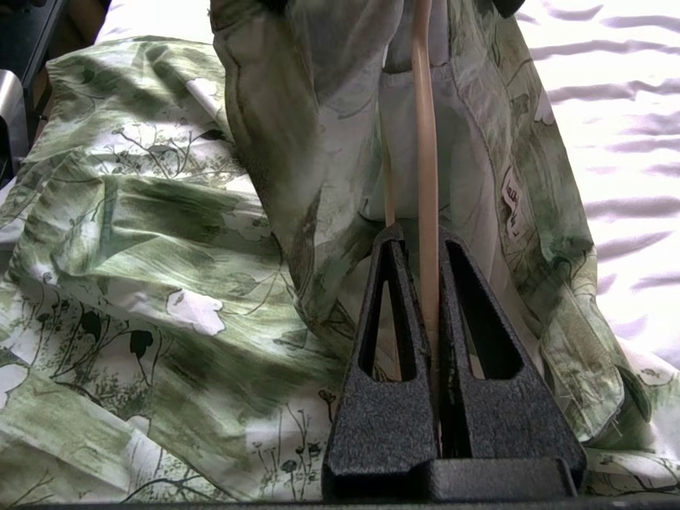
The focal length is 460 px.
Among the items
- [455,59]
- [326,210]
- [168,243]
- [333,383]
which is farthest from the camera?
[168,243]

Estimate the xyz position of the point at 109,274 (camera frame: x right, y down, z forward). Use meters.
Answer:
(-0.149, 0.013, 0.311)

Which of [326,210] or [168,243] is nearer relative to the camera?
[326,210]

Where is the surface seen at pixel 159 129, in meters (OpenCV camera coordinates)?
(-0.158, -0.111, 0.417)

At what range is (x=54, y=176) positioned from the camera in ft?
1.26

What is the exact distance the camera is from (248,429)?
28.4 centimetres

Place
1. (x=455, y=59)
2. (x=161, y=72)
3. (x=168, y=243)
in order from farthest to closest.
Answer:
(x=161, y=72)
(x=168, y=243)
(x=455, y=59)

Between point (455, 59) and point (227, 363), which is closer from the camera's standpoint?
point (455, 59)

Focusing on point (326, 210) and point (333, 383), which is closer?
point (326, 210)

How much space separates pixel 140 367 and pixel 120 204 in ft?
0.42

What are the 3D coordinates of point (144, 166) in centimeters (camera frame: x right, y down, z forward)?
(-16.1, -7.3, 39.3)

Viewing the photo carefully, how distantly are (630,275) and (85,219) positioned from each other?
0.40 metres

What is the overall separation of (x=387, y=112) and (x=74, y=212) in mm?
329

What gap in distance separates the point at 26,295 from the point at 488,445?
1.268 feet

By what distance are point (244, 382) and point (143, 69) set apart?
328 mm

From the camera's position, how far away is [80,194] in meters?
0.38

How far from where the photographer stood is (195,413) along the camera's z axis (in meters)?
0.29

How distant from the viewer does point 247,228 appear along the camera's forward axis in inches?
14.03

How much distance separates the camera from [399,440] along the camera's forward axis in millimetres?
74

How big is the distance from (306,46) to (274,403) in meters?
0.23

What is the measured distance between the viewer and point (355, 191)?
0.15 m

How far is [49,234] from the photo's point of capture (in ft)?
1.21

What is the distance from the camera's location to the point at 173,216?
36.2 cm
